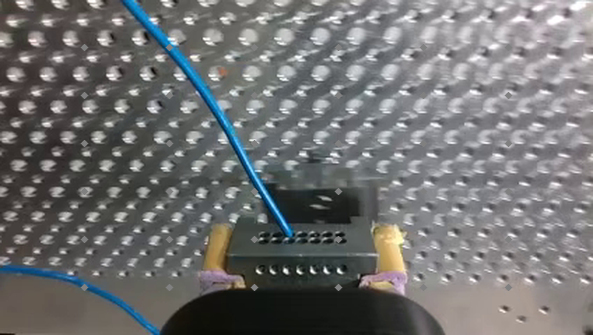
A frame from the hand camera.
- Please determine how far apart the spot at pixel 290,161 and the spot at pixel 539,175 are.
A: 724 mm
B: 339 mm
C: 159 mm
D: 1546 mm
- C
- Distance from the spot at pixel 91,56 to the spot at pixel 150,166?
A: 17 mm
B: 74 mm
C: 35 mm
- B
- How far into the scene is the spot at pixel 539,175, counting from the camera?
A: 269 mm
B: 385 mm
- A
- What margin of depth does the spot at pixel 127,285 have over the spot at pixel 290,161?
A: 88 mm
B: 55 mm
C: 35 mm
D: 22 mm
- B
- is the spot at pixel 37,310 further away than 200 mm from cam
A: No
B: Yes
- B
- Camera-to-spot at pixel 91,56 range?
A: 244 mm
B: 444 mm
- A
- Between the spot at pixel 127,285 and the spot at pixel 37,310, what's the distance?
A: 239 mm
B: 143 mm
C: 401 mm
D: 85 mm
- D
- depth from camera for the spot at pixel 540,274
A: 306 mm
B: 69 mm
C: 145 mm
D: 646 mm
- A
